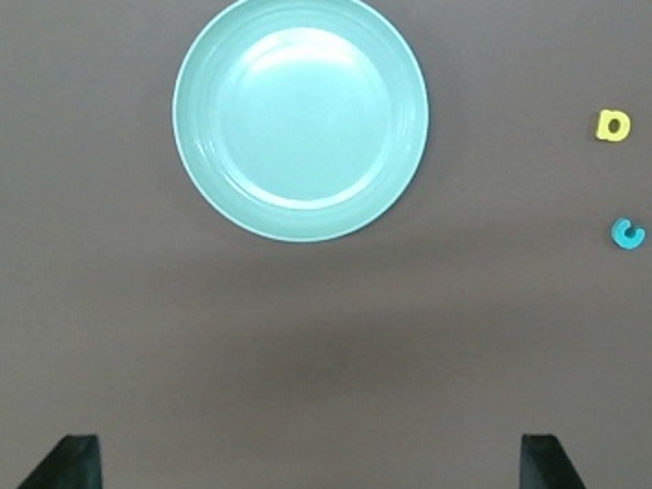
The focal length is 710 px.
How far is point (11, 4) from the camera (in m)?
0.565
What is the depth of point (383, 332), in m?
0.600
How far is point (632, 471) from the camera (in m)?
0.616
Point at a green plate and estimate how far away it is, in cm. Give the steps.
Position in the image: (301, 105)
Endpoints: (174, 113), (427, 113)
Span in pixels = 427 - 174 = 253 px
Physical span ≈ 19.6 cm
Distance = focal length · physical span / span in pixels = 710 · 19.6 / 253 = 55.0 cm
